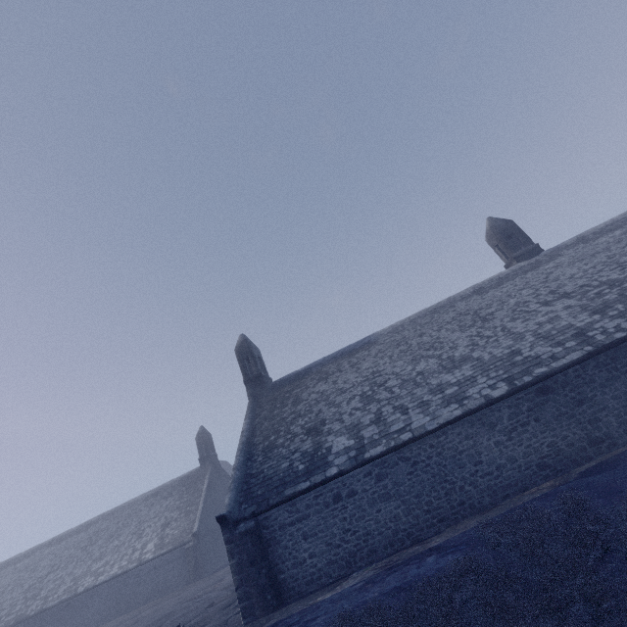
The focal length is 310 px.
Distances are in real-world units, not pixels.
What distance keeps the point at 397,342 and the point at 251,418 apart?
9.20 m

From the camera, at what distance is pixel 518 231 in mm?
20656

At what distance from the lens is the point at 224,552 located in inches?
1145

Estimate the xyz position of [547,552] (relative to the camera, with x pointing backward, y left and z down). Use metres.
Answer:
(-5.72, -4.27, 4.35)

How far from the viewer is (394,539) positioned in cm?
1052

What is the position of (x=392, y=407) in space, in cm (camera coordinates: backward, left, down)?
(-1326, -334, 396)

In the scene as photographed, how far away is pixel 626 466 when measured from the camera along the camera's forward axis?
28.0 feet

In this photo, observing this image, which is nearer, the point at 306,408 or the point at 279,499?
the point at 279,499

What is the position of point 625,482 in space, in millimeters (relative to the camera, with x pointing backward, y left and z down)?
(-7668, -7632, 4134)

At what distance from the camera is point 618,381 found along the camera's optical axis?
1086cm

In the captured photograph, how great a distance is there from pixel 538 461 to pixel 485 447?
1610 mm

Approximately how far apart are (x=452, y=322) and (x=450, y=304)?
2600mm

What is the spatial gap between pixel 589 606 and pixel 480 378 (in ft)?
29.6

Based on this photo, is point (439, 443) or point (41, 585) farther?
point (41, 585)

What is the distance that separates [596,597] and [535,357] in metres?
9.67

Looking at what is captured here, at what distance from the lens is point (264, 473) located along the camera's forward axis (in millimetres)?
13141

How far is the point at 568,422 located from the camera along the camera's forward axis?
10.7 metres

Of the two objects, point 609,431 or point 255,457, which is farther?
point 255,457

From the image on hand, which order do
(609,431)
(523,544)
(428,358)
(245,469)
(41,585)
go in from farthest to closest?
(41,585) → (428,358) → (245,469) → (609,431) → (523,544)

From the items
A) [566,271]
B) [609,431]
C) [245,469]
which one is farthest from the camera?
[566,271]

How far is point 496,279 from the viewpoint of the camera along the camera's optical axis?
63.9ft

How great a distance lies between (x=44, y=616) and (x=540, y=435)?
1606 inches

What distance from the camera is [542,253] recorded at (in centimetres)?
1967
